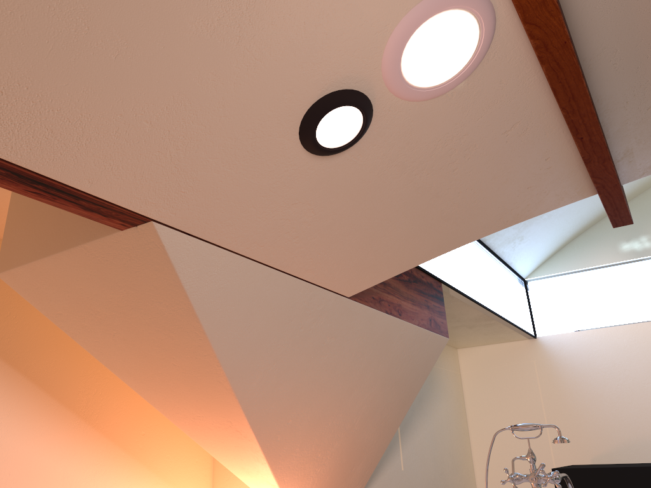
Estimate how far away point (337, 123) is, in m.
1.576
